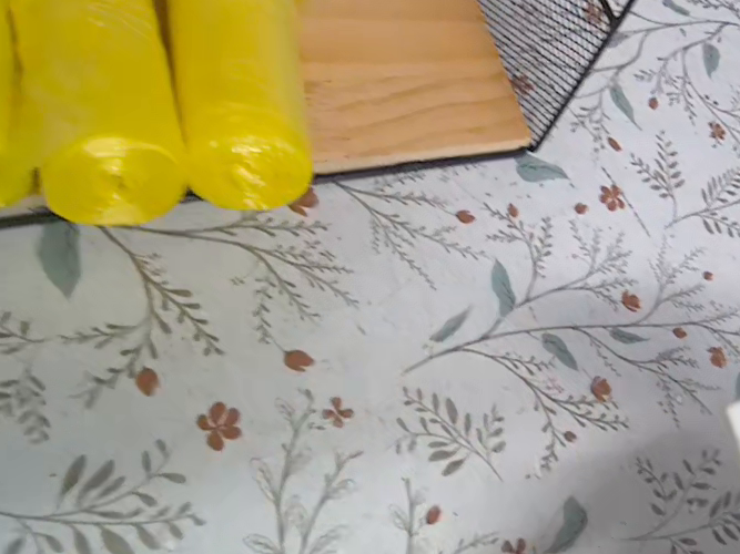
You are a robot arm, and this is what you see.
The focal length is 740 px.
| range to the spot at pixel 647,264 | 0.376m |
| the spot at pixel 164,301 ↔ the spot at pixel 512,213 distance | 0.163m |
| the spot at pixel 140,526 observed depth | 0.281m |
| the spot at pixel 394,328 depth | 0.331m |
